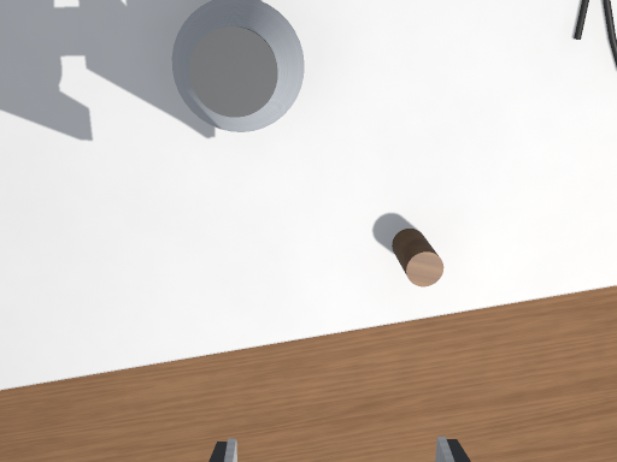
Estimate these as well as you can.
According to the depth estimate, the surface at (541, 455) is one hundred twenty-one centimetres from the camera.
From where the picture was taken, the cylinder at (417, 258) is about thirty-one centimetres away.
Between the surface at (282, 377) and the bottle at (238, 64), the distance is ninety-seven centimetres.
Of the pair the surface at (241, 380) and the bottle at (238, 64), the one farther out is the surface at (241, 380).
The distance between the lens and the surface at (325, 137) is thirty-two centimetres.
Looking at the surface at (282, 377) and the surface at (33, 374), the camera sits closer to the surface at (33, 374).
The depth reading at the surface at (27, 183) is thirty-two centimetres.
